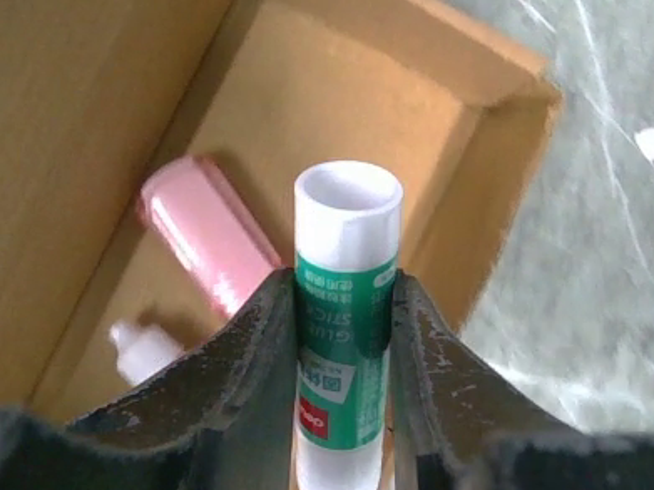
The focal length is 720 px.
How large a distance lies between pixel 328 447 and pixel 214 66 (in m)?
0.13

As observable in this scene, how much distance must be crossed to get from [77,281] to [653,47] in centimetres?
20.0

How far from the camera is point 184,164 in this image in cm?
21.4

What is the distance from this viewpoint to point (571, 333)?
0.774 ft

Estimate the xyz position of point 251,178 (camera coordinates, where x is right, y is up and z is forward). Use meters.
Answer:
(-0.023, 0.021, 0.228)

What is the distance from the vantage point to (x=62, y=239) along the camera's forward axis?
20.3cm

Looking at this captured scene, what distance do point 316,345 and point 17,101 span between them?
0.295ft

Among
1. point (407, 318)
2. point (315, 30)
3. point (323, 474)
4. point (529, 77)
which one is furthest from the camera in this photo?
point (315, 30)

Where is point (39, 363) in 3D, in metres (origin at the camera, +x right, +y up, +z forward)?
(-0.086, -0.035, 0.225)

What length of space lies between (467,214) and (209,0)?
0.322ft

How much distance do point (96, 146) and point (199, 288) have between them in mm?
52

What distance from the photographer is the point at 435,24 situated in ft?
0.60

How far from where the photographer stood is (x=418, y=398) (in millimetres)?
85

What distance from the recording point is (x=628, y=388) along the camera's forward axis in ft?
0.78

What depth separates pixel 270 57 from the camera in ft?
0.74

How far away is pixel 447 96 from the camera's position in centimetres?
22.8

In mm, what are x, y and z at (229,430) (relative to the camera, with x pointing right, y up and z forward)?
(-9, -18, 73)

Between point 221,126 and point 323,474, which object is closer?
point 323,474

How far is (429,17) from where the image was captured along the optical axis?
0.18 metres

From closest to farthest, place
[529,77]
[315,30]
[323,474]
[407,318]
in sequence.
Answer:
[407,318], [323,474], [529,77], [315,30]

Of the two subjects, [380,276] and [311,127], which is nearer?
[380,276]

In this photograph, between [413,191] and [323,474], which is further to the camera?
[413,191]

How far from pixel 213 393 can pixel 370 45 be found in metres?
0.16
